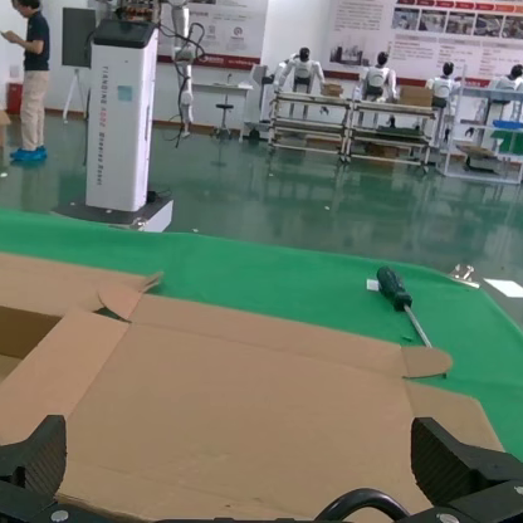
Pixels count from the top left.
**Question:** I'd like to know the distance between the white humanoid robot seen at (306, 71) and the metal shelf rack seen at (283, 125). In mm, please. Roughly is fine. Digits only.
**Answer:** 758

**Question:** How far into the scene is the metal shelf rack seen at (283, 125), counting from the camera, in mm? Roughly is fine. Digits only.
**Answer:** 6558

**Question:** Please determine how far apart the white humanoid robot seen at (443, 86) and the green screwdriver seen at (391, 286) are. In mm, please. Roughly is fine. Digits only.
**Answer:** 6232

